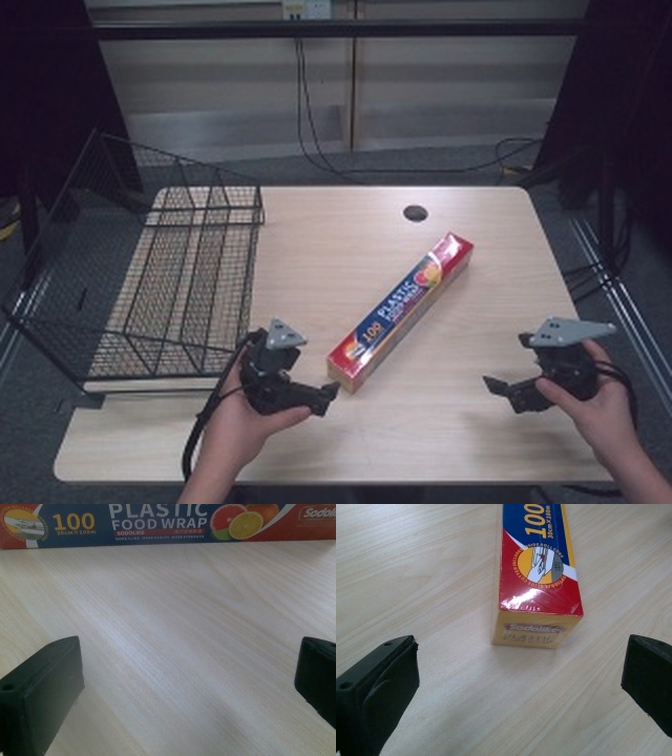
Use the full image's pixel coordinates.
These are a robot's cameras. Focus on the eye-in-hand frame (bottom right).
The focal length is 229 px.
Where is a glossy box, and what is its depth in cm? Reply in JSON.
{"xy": [540, 598], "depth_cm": 14.0}
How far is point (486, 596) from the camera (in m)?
0.197
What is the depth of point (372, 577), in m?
0.191
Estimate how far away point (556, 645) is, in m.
0.175
